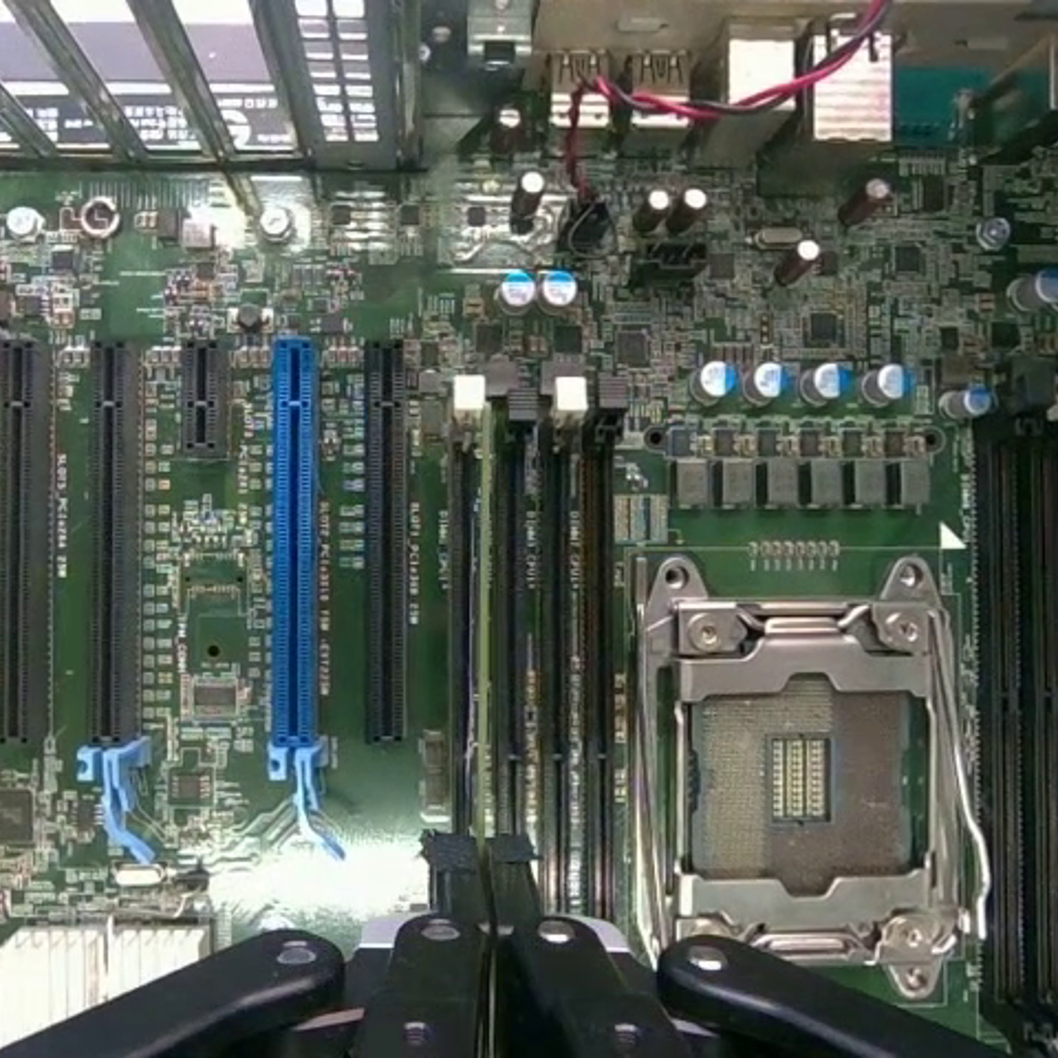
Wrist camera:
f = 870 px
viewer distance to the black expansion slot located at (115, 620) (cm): 19.8
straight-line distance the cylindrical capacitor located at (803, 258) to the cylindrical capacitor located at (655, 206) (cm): 3.6
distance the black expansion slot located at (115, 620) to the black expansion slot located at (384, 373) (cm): 8.4
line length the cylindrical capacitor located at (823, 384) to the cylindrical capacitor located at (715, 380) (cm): 2.5
